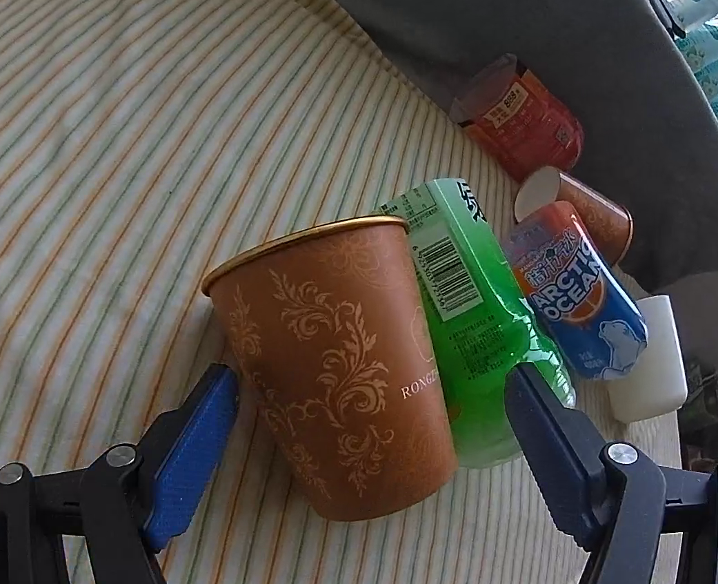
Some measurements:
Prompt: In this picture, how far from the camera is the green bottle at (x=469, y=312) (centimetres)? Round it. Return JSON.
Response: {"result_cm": 16}

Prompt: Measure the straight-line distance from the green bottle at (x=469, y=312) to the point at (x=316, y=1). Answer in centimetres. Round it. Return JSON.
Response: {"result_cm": 26}

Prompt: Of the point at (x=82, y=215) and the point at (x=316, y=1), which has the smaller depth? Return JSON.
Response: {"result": "point at (x=82, y=215)"}

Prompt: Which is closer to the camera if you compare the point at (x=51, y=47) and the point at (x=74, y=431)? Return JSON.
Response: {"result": "point at (x=74, y=431)"}

